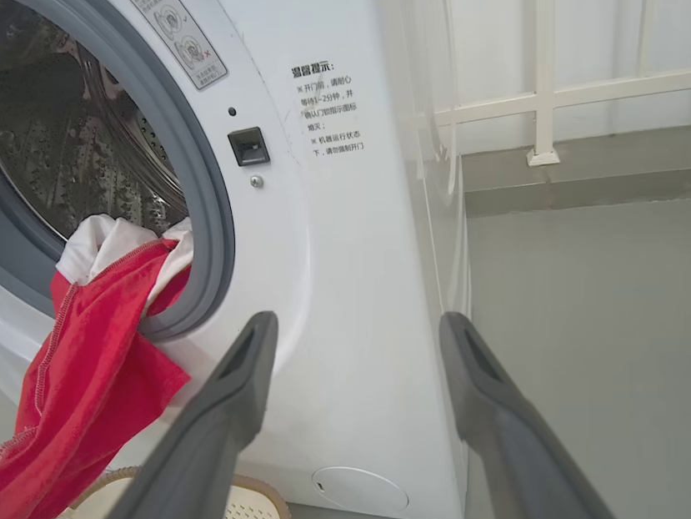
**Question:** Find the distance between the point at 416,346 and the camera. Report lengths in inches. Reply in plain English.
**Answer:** Its depth is about 10.8 in.

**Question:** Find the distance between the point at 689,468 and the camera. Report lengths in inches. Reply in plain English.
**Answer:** Its depth is about 16.6 in.

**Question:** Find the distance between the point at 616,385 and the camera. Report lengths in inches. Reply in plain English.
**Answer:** Its depth is about 20.6 in.

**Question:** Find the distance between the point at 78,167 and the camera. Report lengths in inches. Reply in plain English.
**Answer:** Its depth is about 22.1 in.

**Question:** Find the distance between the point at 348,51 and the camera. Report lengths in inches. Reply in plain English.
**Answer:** Its depth is about 7.1 in.

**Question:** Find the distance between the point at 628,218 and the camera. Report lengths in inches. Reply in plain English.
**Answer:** Its depth is about 31.4 in.

